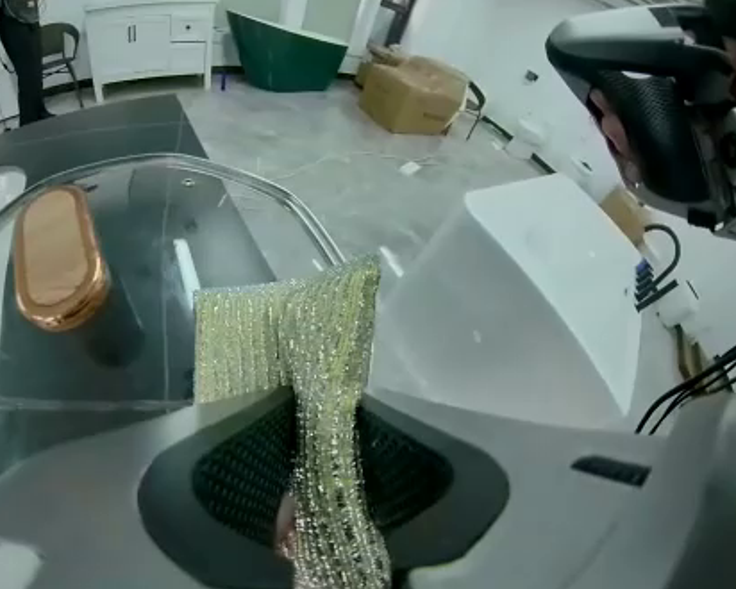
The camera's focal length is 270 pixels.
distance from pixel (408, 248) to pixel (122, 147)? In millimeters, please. 1377 millimeters.
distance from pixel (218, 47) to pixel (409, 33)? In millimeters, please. 2730 millimeters.
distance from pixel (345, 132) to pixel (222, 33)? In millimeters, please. 1667 millimeters.
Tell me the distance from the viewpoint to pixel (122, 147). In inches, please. 7.2 inches.
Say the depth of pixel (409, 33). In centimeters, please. 283.8 centimeters.
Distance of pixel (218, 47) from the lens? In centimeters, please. 169.9 centimeters.
